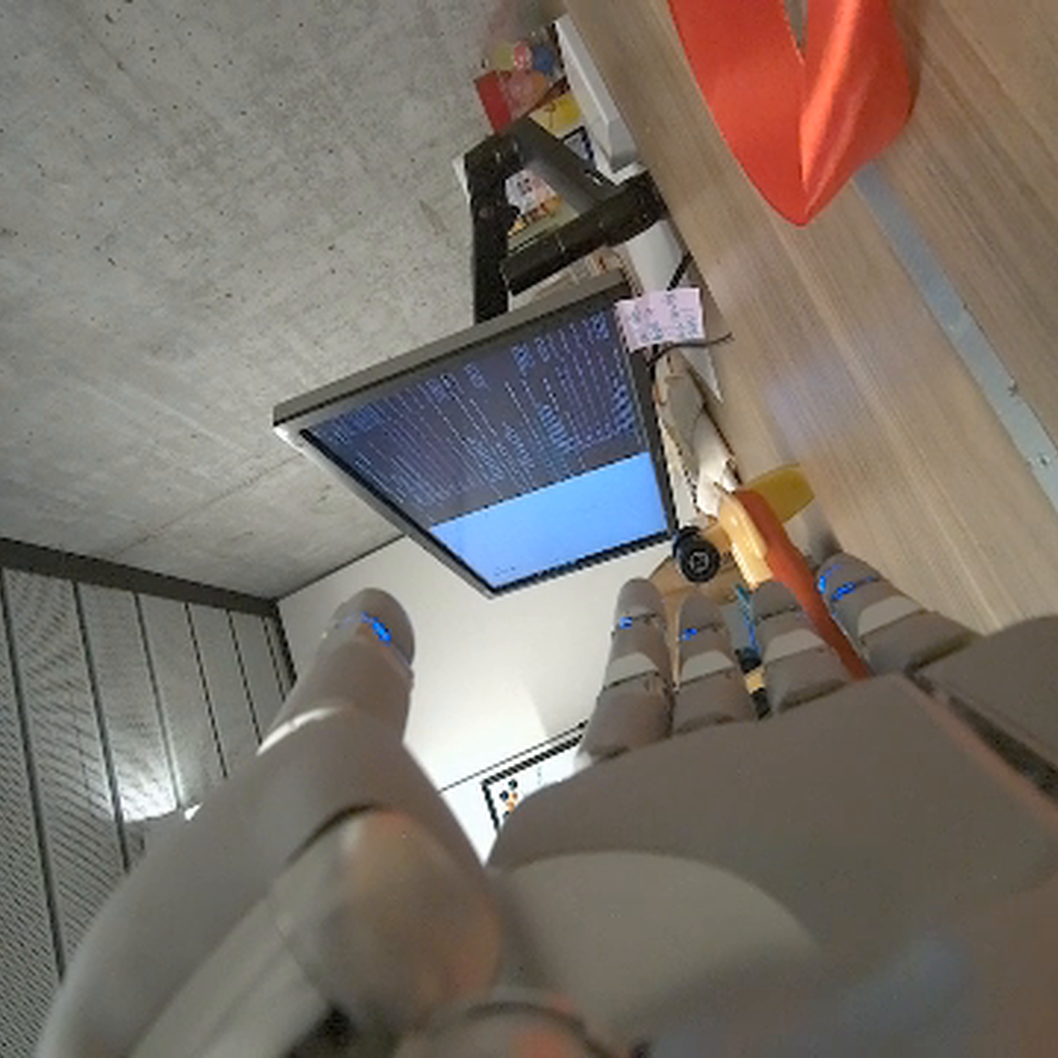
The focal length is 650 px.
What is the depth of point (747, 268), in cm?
44.5
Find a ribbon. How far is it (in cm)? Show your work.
Position in the image: (806, 104)
Endpoints: (715, 120), (904, 53)
Size in the image = √((904 − 715)² + (120 − 53)²) = 201 px
Real size ≈ 7.2 cm
Distance = focal length × real size / size in the image = 650 × 7.2 / 201 = 23.3 cm
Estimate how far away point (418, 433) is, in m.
0.709
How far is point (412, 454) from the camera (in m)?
0.742
